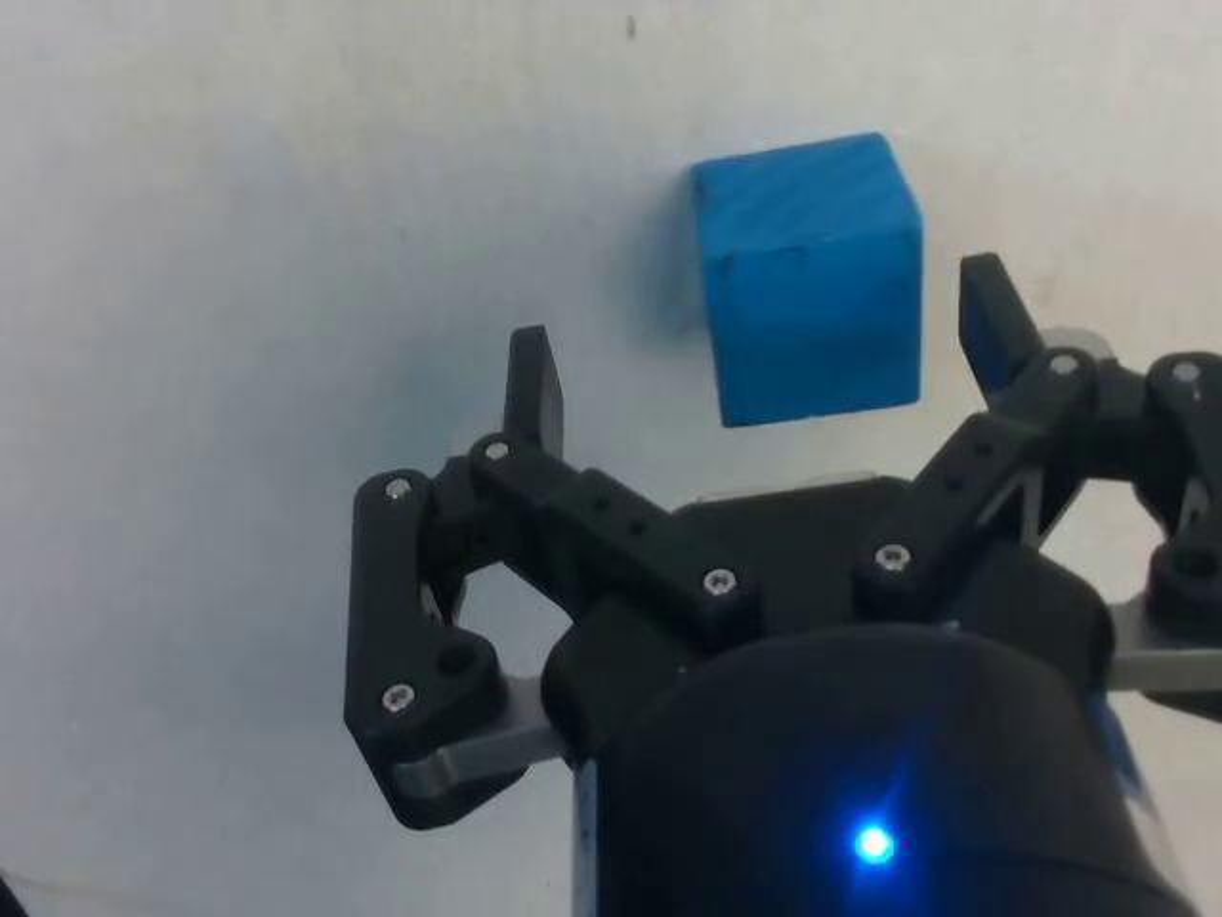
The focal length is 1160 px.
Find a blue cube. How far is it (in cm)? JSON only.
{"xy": [812, 274], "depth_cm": 26.1}
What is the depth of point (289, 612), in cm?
40.7
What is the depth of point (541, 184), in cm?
30.4
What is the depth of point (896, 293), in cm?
26.3
